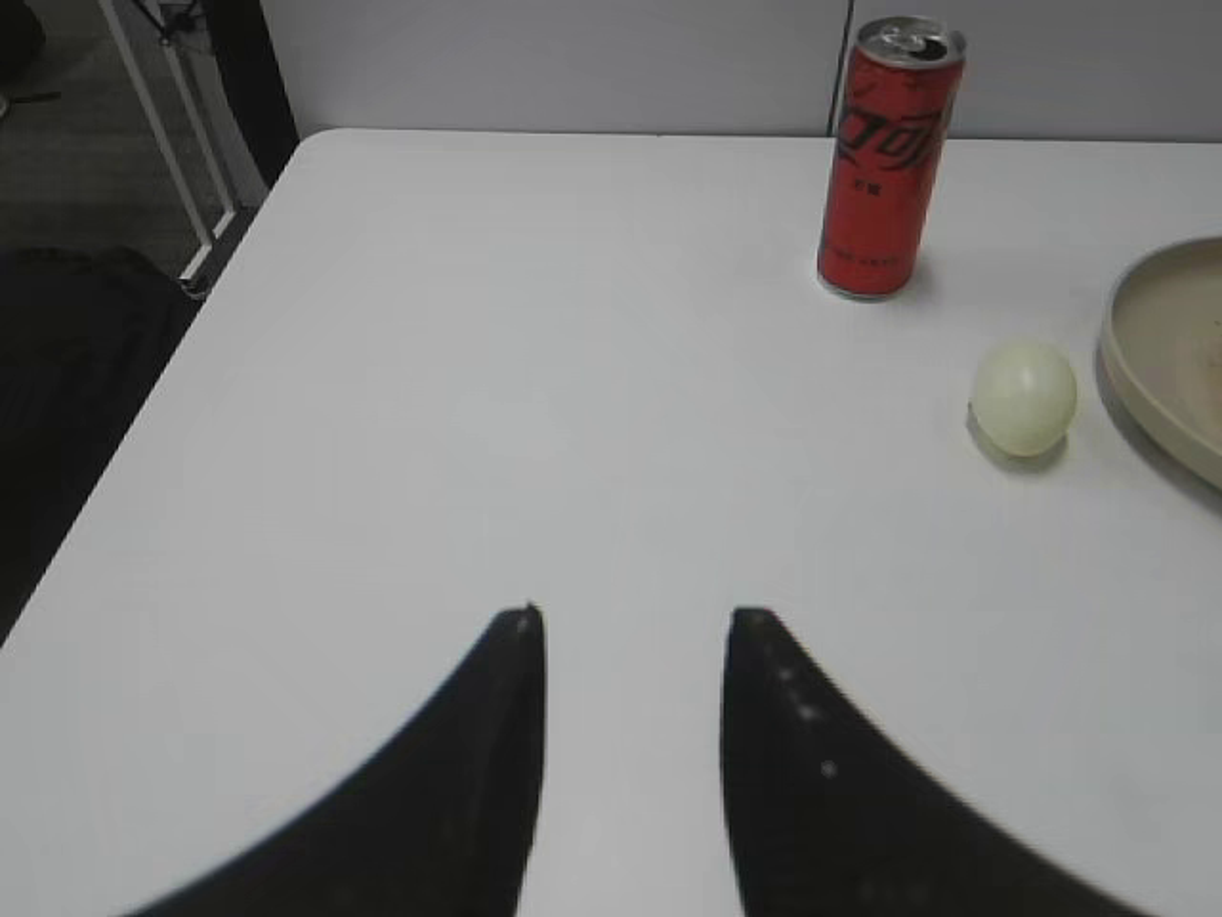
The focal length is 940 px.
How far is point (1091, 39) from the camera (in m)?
0.580
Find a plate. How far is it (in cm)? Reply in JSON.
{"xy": [1165, 373], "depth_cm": 45.1}
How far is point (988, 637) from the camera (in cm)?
36.7
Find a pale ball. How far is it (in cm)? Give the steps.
Pixel: (1026, 400)
Edges: (1024, 341), (1024, 459)
Apparent size = 459 - 341 = 118 px
Physical size ≈ 5.2 cm
Depth = focal length × physical size / apparent size = 940 × 5.2 / 118 = 41.4 cm
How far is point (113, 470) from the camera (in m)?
0.458
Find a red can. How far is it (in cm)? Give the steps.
Pixel: (892, 157)
Edges: (835, 144), (937, 170)
Apparent size = √((937 - 835)² + (170 - 144)²) = 105 px
Physical size ≈ 5.1 cm
Depth = focal length × physical size / apparent size = 940 × 5.1 / 105 = 45.7 cm
